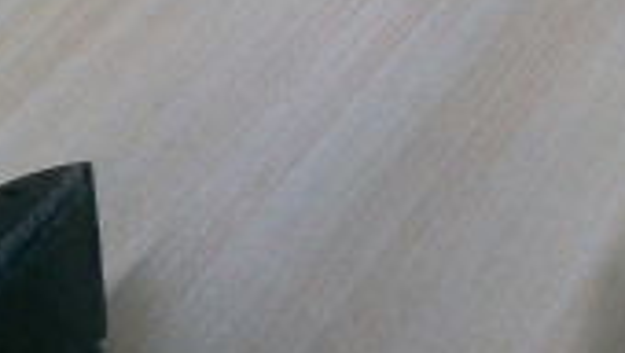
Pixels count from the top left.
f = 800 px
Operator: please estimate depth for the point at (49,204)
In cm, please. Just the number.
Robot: 7.9
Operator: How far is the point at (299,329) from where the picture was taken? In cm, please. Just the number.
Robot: 10.3
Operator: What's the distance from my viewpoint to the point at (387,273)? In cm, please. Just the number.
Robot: 10.6
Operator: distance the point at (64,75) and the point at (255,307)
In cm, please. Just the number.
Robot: 4.8
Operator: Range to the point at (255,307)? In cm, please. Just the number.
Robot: 10.4
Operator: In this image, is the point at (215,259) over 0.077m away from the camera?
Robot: yes
